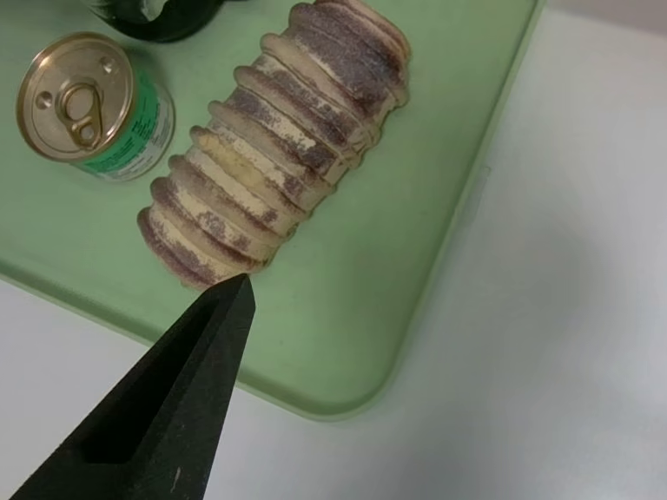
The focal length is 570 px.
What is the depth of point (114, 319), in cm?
29.4
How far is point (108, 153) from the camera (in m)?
0.273
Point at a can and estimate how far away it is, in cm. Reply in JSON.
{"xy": [95, 109], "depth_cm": 27.1}
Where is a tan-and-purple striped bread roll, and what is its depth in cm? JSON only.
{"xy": [292, 131], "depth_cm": 24.5}
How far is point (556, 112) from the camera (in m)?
0.266
